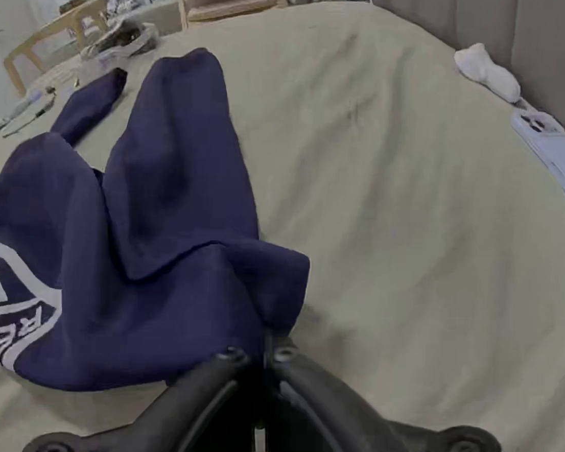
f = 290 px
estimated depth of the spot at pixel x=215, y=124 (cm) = 29.7
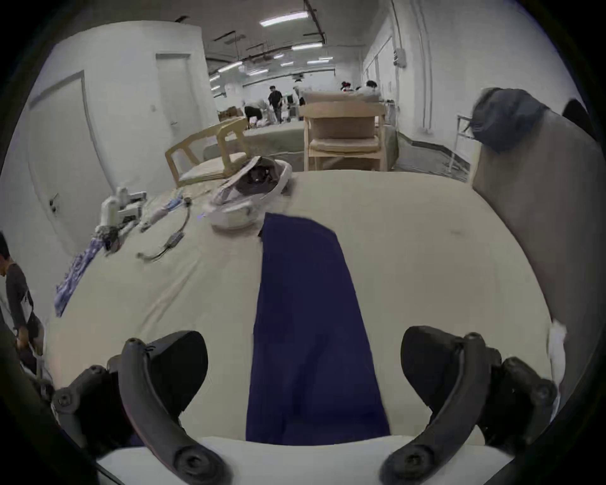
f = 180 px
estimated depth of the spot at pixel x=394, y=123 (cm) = 273.1
